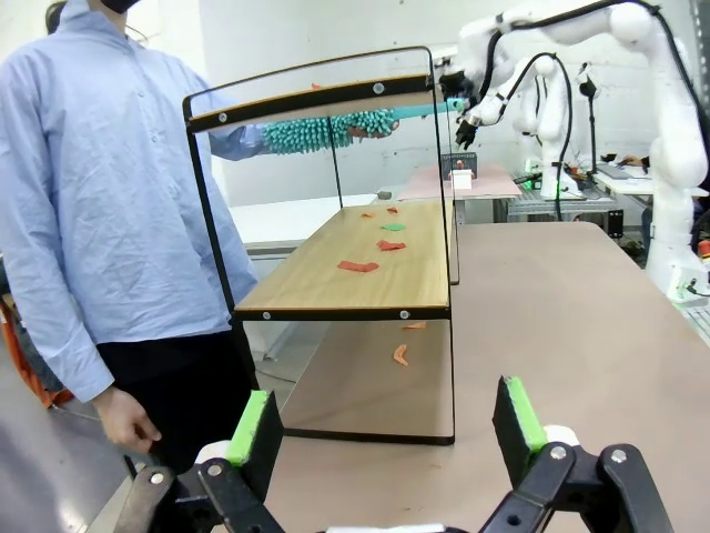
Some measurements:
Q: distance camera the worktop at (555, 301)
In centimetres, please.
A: 61.4 centimetres
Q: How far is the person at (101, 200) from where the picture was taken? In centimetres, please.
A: 45.7 centimetres
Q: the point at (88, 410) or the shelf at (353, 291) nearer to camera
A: the shelf at (353, 291)
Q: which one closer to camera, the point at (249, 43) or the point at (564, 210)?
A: the point at (564, 210)
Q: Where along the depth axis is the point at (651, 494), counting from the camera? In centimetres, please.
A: 6.4 centimetres
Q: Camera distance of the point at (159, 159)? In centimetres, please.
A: 53.2 centimetres
